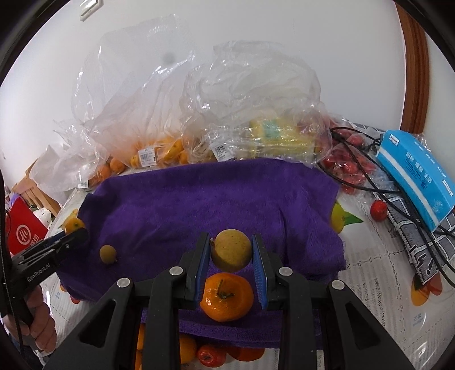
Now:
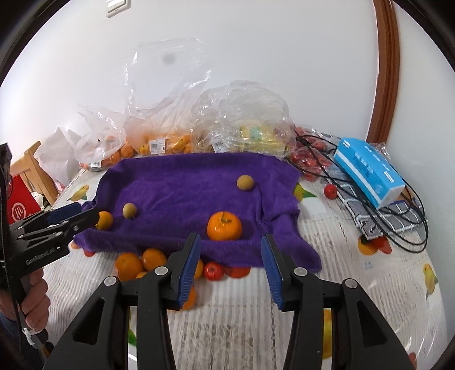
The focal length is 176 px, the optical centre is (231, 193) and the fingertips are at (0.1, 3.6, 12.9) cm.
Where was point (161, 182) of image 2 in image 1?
[149, 207]
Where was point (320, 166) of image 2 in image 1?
[362, 172]
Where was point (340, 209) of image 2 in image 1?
[391, 237]
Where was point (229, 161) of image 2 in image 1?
[236, 172]
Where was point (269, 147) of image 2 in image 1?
[293, 149]
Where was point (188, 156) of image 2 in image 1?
[181, 169]
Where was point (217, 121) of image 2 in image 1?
[215, 115]
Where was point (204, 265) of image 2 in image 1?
[197, 349]
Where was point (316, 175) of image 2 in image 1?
[359, 187]
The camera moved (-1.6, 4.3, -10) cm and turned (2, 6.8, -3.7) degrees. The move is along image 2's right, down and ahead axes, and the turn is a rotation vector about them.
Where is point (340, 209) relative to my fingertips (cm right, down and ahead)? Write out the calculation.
Same point in image 1: (391, 237)
Lens distortion: too large to triangulate
Depth ≈ 26.4 cm
Right of the camera ≈ 19.3 cm
Down from the camera ≈ 2.9 cm
Offset = (right, down, depth) - fingertips = (19.3, 2.9, 26.4) - (0.1, 3.6, 12.9) = (19.2, -0.7, 13.5) cm
Would the fingertips close on that exact spot? no
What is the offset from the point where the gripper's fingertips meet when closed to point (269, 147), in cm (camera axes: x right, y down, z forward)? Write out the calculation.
Same point in image 1: (293, 149)
Lens distortion: too large to triangulate
Depth ≈ 30.3 cm
Right of the camera ≈ 6.9 cm
Down from the camera ≈ -8.4 cm
Offset = (right, down, depth) - fingertips = (6.9, -8.4, 30.3) - (0.1, 3.6, 12.9) = (6.8, -12.0, 17.4) cm
Would the fingertips close on that exact spot? no
